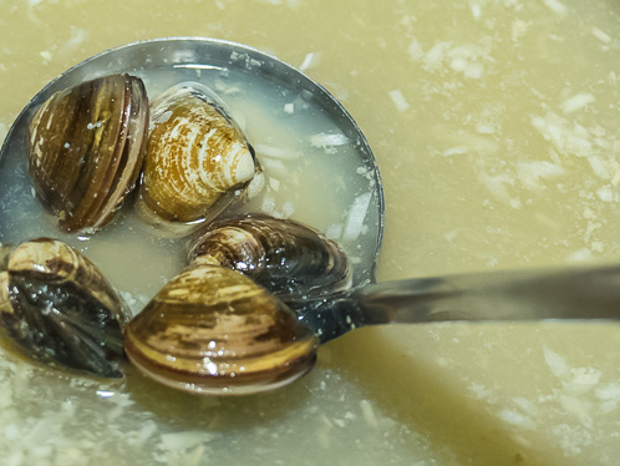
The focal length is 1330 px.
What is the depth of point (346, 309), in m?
0.29
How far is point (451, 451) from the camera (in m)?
0.30
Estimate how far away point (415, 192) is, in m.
0.34
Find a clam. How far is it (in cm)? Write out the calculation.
Position in the image: (219, 335)
Endpoints: (130, 325), (316, 345)
Apparent size = √((316 - 130)² + (345 - 325)²) = 187 px
Actual size ≈ 3.9 cm
Distance from the camera = focal length × actual size / apparent size = 1330 × 3.9 / 187 = 27.7 cm
